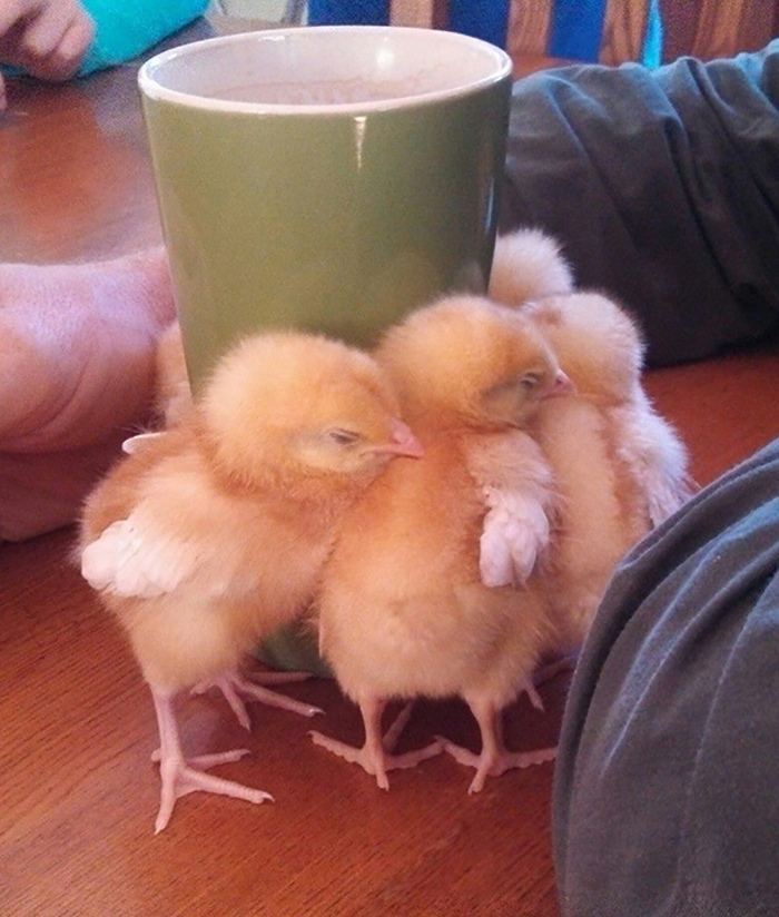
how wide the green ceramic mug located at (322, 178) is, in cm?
Probably around 8.8 centimeters.

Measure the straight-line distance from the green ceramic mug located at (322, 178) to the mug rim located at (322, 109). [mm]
Straight line: 17 millimeters.

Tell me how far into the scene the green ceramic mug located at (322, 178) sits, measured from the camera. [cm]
Depth: 35.4 centimeters.

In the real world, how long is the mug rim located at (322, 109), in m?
It's about 0.086 meters long.

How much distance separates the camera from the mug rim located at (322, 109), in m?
Close to 0.344 meters.

